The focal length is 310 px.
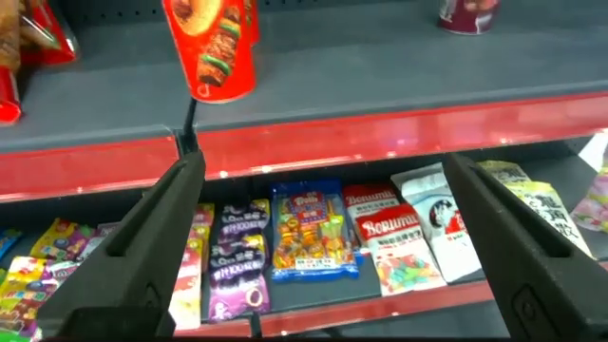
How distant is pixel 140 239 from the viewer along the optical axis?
84 millimetres

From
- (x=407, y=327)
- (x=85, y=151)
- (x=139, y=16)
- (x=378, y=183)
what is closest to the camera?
(x=85, y=151)

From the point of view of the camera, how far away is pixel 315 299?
1.847 feet

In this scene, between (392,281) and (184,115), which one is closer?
(184,115)

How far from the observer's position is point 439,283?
58.3cm

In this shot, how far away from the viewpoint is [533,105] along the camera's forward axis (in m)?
0.281

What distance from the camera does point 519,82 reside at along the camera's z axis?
29.8 cm

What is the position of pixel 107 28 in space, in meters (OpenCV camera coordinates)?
(-0.285, -0.216, 0.450)

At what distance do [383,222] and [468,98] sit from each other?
38.4 centimetres

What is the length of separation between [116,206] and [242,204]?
0.293m

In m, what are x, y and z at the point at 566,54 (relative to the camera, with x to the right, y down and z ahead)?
(0.284, -0.133, 0.339)

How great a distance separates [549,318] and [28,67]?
51.0 centimetres

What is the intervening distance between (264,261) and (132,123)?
402 millimetres

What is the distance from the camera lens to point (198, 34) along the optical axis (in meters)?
0.248

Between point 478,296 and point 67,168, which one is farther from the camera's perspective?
point 478,296

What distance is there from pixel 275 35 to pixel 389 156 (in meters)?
0.239

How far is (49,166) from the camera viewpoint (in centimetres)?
25.7

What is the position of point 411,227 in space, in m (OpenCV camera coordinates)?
(0.211, 0.100, 0.616)

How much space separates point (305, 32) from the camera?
41.0 centimetres

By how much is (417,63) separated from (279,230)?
0.411 meters

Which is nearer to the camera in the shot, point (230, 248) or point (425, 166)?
point (230, 248)

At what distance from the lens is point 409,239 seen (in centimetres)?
60.8

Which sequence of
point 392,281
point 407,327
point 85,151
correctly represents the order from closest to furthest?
point 85,151, point 392,281, point 407,327
